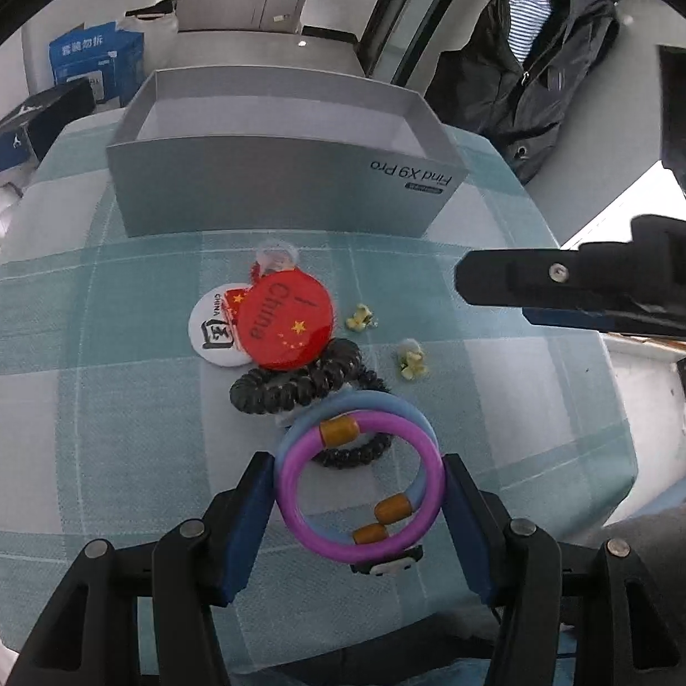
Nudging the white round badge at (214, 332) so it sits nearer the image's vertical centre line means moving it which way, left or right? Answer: right
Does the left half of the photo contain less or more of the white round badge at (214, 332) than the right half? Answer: more
